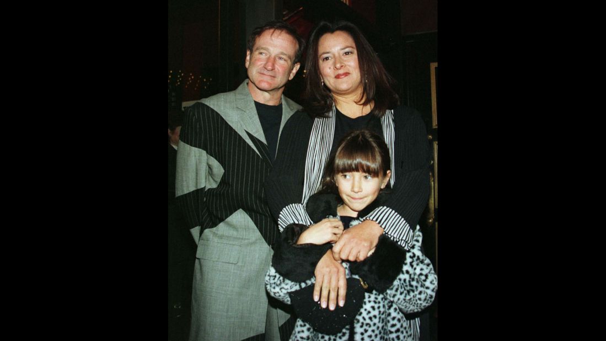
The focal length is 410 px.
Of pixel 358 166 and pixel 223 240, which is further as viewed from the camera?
pixel 223 240

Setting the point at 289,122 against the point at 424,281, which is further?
the point at 289,122

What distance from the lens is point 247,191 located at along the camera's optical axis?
4.36 feet

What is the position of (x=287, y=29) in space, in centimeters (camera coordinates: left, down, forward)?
(5, -47, 136)

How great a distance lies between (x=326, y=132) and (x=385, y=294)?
490 millimetres

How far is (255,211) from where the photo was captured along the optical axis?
4.38ft

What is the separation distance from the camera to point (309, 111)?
4.18 feet

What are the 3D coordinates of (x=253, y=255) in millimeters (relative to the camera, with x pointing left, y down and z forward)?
(161, 275, 1331)

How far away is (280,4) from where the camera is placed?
1461mm

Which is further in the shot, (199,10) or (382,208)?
(199,10)

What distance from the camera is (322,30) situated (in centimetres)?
122

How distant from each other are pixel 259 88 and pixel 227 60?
9.0 inches

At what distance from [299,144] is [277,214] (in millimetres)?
225

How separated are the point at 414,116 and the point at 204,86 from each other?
2.51 ft

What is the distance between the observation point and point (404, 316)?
3.69 ft

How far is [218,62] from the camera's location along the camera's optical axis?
1.53 meters

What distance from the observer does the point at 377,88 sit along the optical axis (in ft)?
4.05

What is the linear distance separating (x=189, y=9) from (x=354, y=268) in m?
1.10

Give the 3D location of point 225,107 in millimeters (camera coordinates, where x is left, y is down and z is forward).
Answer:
(266, -216, 1401)

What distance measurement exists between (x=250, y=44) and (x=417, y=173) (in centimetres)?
72

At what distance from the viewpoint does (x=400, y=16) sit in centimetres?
143
